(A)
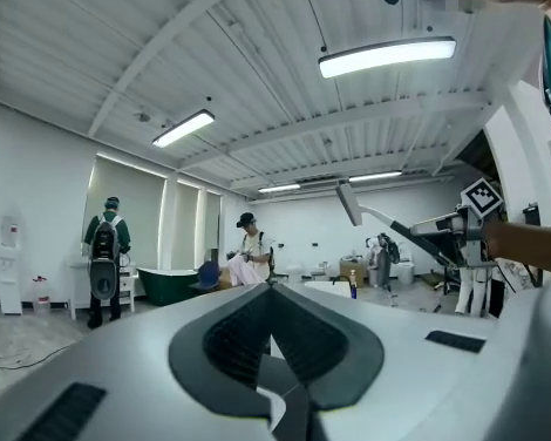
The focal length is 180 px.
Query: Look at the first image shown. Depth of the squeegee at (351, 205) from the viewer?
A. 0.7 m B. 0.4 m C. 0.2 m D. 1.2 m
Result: B
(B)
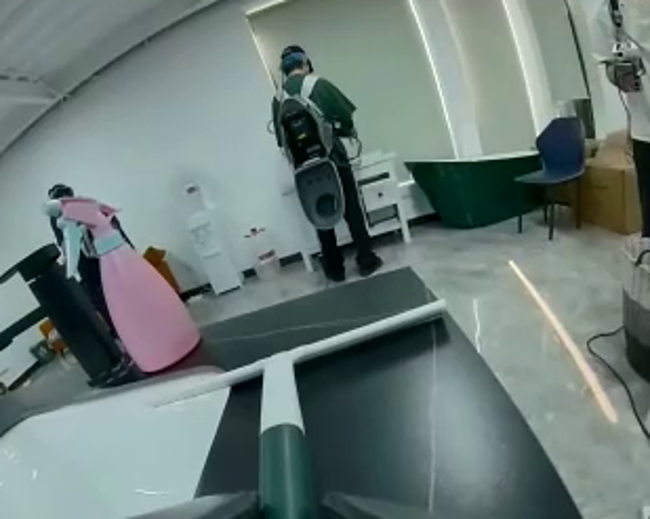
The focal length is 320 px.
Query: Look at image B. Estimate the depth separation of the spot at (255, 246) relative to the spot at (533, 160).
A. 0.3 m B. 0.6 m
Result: B
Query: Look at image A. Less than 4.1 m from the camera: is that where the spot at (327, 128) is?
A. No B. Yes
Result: B
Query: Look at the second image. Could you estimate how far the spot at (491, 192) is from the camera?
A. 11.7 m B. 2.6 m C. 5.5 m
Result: B
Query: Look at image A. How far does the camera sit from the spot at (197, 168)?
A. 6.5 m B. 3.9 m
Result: B
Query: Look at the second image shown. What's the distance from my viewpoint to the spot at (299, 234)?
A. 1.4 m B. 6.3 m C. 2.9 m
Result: C
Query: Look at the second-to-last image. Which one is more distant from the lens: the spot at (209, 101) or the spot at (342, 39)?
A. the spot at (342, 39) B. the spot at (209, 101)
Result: B
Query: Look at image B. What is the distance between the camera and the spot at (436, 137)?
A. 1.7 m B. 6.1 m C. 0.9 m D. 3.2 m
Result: D
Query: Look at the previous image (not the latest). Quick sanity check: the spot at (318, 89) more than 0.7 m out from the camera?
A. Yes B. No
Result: A
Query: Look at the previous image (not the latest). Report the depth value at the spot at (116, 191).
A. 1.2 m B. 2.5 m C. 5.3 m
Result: B
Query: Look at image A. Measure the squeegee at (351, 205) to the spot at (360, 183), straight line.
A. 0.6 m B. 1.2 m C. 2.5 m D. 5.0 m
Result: D
